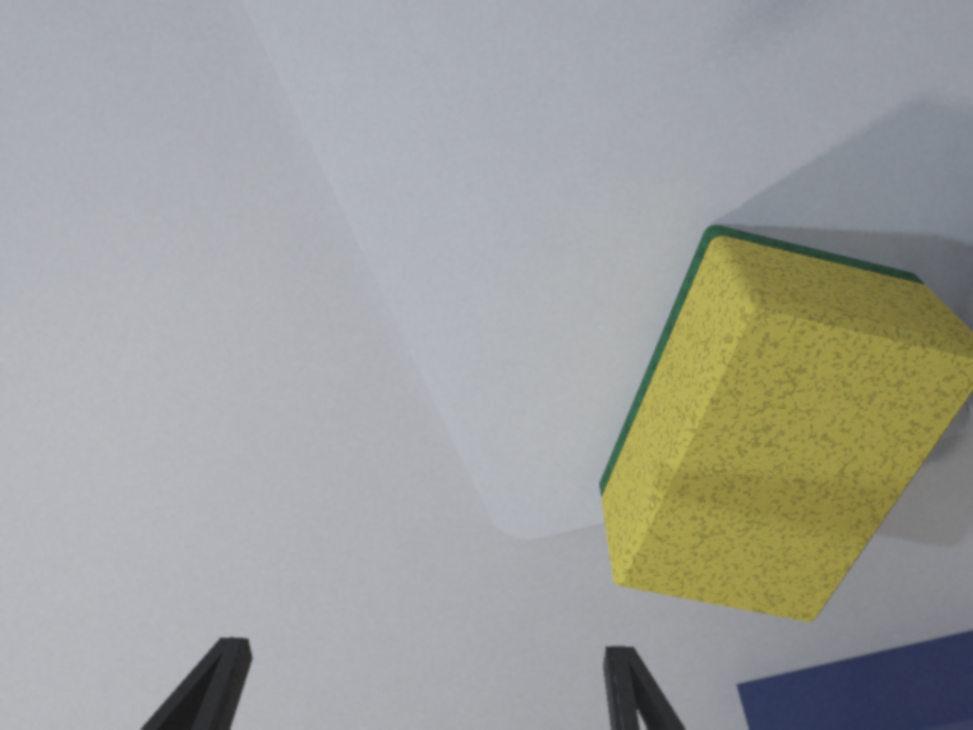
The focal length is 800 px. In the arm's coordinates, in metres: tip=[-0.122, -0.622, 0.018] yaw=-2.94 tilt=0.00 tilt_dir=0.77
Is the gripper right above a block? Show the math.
Block: at (871, 691)
Where the gripper would land: (457, 350)
Error right in the image ≈ 0.138 m
Error up in the image ≈ -0.123 m
Image right, in the arm's axes = (cos(yaw), sin(yaw)) = (cos(-2.94), sin(-2.94)) = (-0.980, -0.200)
Image up, in the arm's axes = (-sin(yaw), cos(yaw)) = (0.200, -0.980)
Move = error right · image right + error up · image up = 0.138 · (-0.980, -0.200) + (-0.123) · (0.200, -0.980) = (-0.160, 0.093) m
Goal = tip + move = (-0.122, -0.622) + (-0.160, 0.093) = (-0.282, -0.529) m
Distance to move = √((-0.160)² + 0.093²) = 0.185 m
Lined up (within 0.02 m)? 0.185 ≥ 0.02, so no
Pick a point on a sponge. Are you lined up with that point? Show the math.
Sponge: at (777, 423)
Where the gripper would land: (457, 350)
Error right in the image ≈ 0.072 m
Error up in the image ≈ 0.008 m, after correcting for the viewing angle (in raw pixels, the point is below the landing spot)
Image right, in the arm's axes = (cos(yaw), sin(yaw)) = (cos(-2.94), sin(-2.94)) = (-0.980, -0.200)
Image up, in the arm's axes = (-sin(yaw), cos(yaw)) = (0.200, -0.980)
Move = error right · image right + error up · image up = 0.072 · (-0.980, -0.200) + 0.008 · (0.200, -0.980) = (-0.069, -0.022) m
Goal = tip + move = (-0.122, -0.622) + (-0.069, -0.022) = (-0.191, -0.644) m
Distance to move = √((-0.069)² + (-0.022)²) = 0.072 m
Lined up (within 0.02 m)? 0.072 ≥ 0.02, so no
